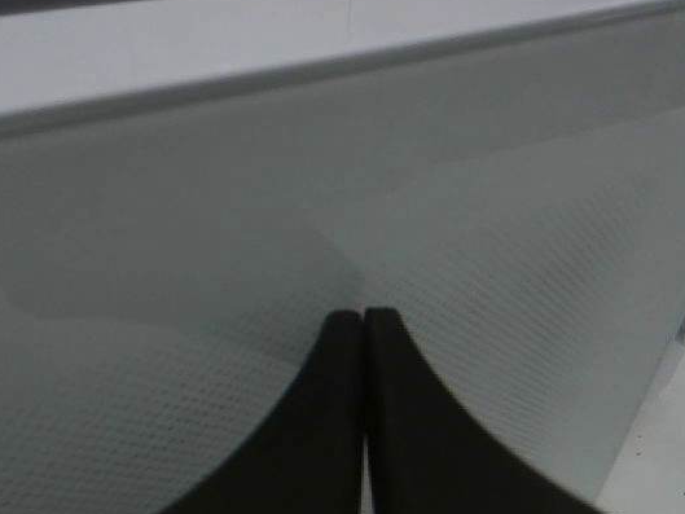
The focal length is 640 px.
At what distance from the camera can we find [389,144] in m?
0.108

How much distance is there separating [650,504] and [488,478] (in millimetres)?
287

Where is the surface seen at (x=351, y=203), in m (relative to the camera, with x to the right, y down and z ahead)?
(0.002, -0.009, 0.110)

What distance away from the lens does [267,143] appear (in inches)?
3.80

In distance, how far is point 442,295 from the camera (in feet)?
0.450

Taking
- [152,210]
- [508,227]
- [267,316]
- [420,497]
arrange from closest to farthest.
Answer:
1. [420,497]
2. [152,210]
3. [267,316]
4. [508,227]

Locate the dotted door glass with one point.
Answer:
[495,198]

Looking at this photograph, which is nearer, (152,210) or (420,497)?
(420,497)

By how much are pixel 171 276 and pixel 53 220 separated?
0.064ft

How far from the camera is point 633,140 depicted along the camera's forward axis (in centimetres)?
14.4

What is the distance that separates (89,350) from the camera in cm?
10.1

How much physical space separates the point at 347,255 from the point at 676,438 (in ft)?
0.962

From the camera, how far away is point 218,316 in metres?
0.109

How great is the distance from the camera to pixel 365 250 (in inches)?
4.64

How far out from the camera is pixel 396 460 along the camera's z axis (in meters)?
0.073

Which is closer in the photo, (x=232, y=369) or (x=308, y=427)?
(x=308, y=427)

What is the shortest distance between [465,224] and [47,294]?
7.6 centimetres

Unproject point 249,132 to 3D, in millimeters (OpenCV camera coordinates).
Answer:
(-14, -18, 94)
